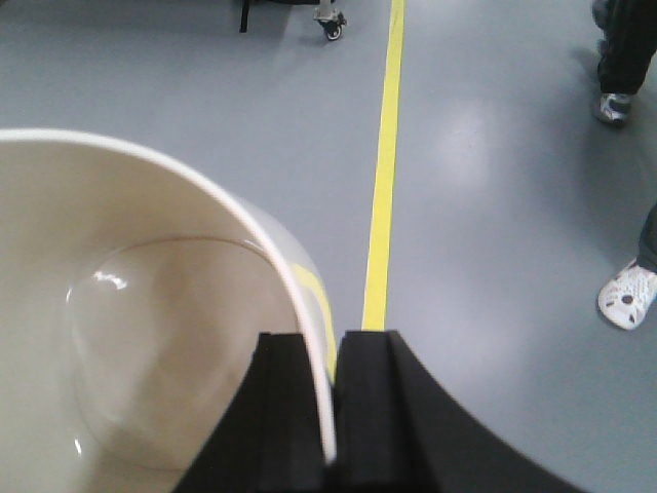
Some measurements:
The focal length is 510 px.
Based on this photo, what's the distance between point (493, 133) and point (359, 422), in feet? Just the number.
5.5

In terms of depth, which comes first from the camera: point (348, 133) or point (359, 422)?
point (359, 422)

Can you tell how far point (549, 71) is from the camera, in feet? Just the number.
6.1

point (546, 16) further from lens than point (595, 129)
yes

What's the distance from my viewpoint to point (493, 133), in feet? Just the number.
5.4

